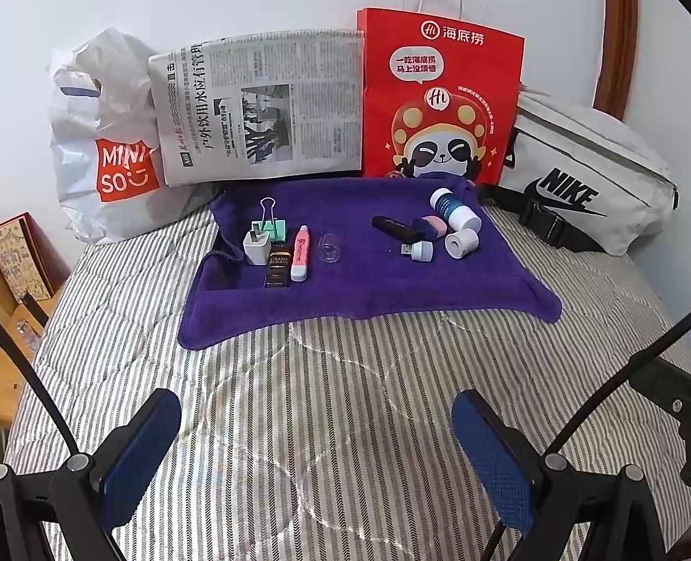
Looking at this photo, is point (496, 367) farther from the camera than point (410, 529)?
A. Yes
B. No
A

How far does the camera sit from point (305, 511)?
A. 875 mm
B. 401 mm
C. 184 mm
C

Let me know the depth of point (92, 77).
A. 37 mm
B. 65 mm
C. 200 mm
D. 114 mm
C

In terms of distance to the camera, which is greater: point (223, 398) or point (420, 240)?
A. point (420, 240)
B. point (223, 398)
A

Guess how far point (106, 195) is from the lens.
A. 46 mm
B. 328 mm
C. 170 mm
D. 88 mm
B

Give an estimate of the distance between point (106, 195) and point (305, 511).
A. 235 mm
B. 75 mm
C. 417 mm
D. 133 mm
C

